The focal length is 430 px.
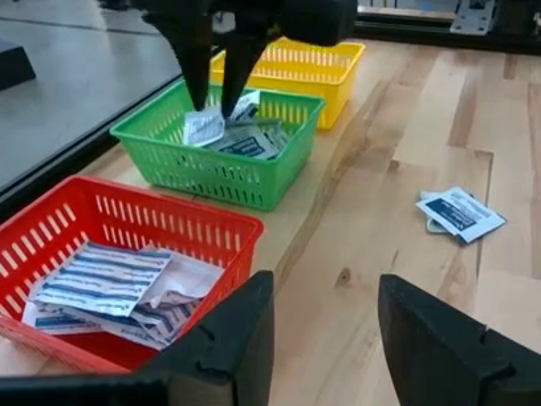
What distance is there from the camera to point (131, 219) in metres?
0.300

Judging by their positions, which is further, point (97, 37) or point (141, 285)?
point (97, 37)

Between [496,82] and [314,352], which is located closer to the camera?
[314,352]

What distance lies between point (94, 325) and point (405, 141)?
0.321 metres

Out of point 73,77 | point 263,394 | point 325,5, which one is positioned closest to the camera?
point 263,394

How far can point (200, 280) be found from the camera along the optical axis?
267 mm

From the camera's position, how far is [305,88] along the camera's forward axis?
1.364 ft

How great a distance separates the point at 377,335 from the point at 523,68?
468 millimetres

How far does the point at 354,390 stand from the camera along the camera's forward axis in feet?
0.739

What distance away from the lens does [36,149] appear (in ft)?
7.209

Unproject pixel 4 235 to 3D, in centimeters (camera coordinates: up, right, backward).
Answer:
(-2.0, -16.1, -26.7)

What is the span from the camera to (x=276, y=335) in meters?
0.257

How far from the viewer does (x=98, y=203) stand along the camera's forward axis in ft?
1.006

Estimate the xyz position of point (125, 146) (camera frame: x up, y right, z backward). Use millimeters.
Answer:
(46, -118, -356)

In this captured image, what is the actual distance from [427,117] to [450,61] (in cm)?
17.0

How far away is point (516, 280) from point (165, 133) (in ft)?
1.041

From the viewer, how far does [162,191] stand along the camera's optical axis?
377 millimetres

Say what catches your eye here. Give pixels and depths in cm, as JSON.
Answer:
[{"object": "red basket", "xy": [77, 226], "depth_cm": 30.7}]
